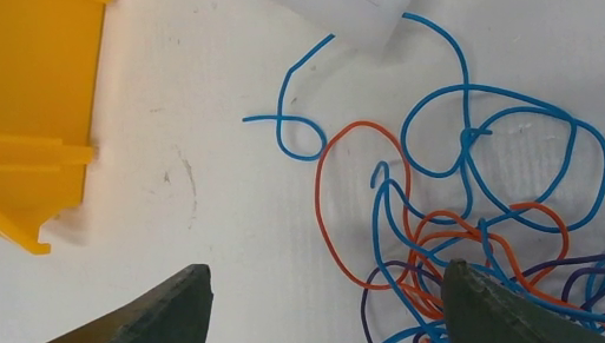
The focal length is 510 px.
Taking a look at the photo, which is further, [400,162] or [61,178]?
[61,178]

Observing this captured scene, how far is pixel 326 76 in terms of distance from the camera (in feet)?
0.74

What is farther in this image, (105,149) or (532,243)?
(105,149)

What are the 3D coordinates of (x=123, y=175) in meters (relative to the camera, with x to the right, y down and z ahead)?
(-0.100, 0.002, 0.290)

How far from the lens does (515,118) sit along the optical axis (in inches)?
7.23

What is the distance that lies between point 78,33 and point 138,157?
0.238ft

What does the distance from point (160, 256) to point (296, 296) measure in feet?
0.28

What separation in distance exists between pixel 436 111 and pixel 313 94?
5.7 centimetres

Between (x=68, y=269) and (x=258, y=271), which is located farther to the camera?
(x=68, y=269)

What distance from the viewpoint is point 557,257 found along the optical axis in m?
0.17

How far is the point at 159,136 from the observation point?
276 mm

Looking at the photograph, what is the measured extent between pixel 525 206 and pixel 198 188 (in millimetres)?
157

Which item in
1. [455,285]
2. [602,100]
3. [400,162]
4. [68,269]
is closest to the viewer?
[455,285]

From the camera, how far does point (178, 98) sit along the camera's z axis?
0.27 metres

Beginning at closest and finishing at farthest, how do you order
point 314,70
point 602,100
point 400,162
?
point 602,100 → point 400,162 → point 314,70

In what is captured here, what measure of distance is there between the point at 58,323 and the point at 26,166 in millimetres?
115

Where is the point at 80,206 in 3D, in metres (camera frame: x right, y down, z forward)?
(-0.131, 0.022, 0.309)

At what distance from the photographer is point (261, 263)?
24.1 cm

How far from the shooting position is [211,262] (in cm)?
25.7

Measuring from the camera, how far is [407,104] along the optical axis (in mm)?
205

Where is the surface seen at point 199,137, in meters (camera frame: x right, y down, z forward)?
(-0.051, -0.017, 0.262)

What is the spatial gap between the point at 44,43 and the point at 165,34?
0.06 metres

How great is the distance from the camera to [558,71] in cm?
17.7
